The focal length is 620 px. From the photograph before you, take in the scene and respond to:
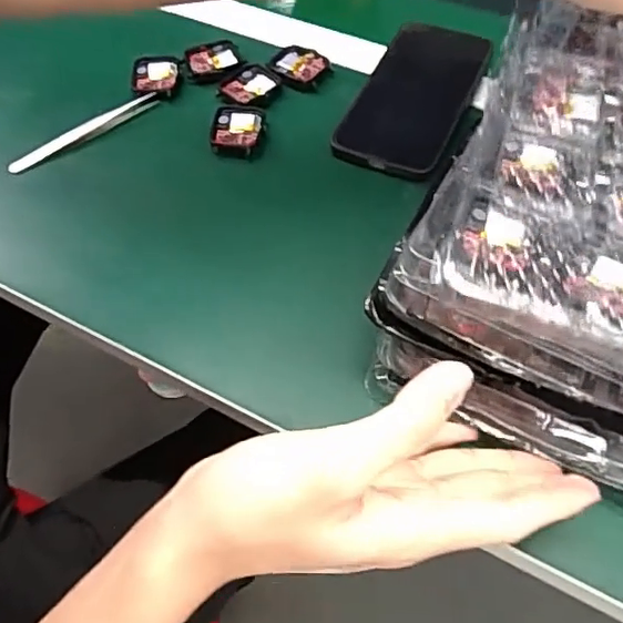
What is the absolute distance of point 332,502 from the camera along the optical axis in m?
0.227

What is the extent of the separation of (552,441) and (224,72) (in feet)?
1.210

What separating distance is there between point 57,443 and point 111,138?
0.540 m

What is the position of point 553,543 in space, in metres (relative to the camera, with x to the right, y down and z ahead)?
(0.116, 0.111, 0.297)

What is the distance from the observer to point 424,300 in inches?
11.74

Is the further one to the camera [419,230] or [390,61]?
[390,61]

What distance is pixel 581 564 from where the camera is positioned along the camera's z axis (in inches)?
11.50

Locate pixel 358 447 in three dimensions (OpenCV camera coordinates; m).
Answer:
(0.017, 0.050, 0.228)

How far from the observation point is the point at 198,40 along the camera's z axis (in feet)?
1.708

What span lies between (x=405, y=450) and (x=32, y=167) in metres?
0.357

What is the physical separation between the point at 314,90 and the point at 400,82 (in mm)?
68

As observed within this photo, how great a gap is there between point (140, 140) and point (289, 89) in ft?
0.404

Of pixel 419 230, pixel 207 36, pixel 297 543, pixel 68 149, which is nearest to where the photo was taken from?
pixel 297 543

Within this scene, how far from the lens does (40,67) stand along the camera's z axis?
1.631ft

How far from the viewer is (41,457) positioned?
2.785ft

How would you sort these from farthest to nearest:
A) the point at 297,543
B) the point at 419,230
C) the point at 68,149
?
the point at 68,149
the point at 419,230
the point at 297,543

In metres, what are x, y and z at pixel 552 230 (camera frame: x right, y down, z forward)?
(0.110, -0.037, 0.283)

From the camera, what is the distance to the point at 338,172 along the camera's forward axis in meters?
0.443

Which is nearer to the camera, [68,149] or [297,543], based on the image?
[297,543]

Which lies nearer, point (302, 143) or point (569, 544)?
point (569, 544)

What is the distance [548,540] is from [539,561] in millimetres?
11

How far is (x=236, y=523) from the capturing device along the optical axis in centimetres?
22.9

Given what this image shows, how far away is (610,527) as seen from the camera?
303 mm
